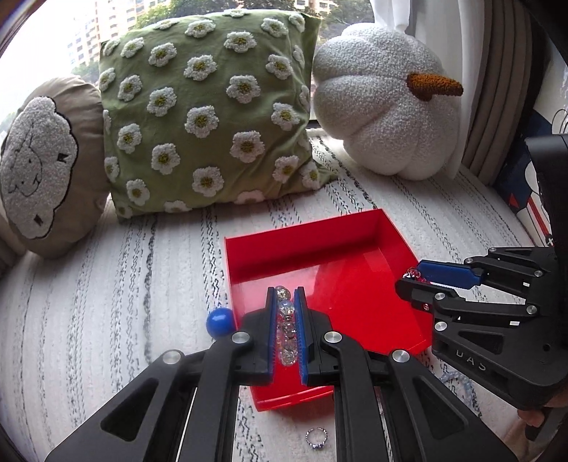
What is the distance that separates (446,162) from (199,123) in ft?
1.66

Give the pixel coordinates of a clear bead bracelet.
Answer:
[286, 324]

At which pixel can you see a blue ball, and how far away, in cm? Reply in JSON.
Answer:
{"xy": [219, 322], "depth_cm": 18.7}

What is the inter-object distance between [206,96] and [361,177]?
30.9cm

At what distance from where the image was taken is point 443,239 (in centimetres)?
30.8

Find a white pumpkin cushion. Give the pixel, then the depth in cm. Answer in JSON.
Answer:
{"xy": [386, 102], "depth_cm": 29.9}

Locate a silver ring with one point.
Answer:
(317, 437)

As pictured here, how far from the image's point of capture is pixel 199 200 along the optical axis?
31.6 centimetres

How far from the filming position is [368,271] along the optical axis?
0.891ft

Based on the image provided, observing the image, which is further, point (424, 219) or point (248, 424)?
point (424, 219)

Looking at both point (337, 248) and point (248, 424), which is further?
point (337, 248)

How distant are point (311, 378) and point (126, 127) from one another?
1.210ft

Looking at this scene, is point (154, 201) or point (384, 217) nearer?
point (384, 217)

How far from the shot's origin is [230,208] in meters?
0.35

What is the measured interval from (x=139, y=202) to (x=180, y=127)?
0.441 feet

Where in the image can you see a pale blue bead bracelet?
[459, 382]

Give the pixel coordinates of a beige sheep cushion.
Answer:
[45, 171]

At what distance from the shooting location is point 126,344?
0.659 ft

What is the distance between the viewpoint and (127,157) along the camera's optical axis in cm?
26.5

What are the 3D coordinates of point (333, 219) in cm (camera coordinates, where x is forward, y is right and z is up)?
(26.1, 5.9, 1.4)

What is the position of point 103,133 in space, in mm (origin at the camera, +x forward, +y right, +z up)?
(266, -312, 173)

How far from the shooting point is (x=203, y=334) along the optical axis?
0.22 meters

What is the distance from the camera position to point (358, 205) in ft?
1.16
